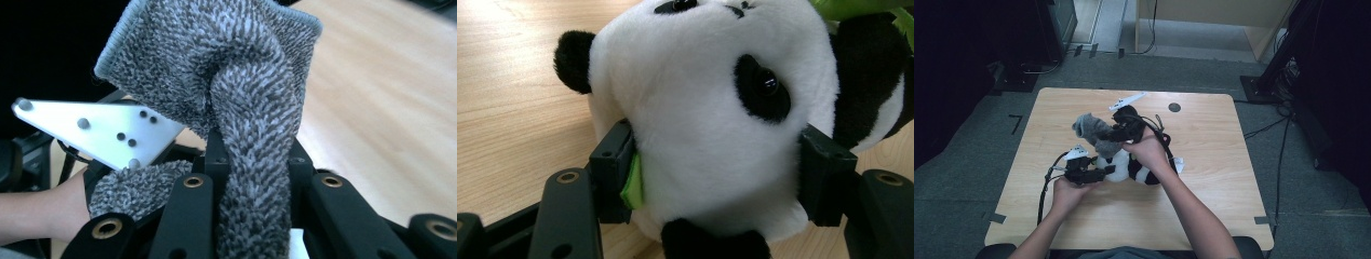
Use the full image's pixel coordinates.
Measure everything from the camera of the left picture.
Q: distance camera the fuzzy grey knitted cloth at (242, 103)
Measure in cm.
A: 8.1 centimetres
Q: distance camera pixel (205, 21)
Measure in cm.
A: 8.0 centimetres
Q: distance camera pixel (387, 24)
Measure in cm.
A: 34.8 centimetres
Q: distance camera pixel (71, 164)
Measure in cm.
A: 33.3 centimetres
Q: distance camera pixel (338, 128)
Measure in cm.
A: 28.2 centimetres
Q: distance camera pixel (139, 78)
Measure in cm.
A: 9.1 centimetres
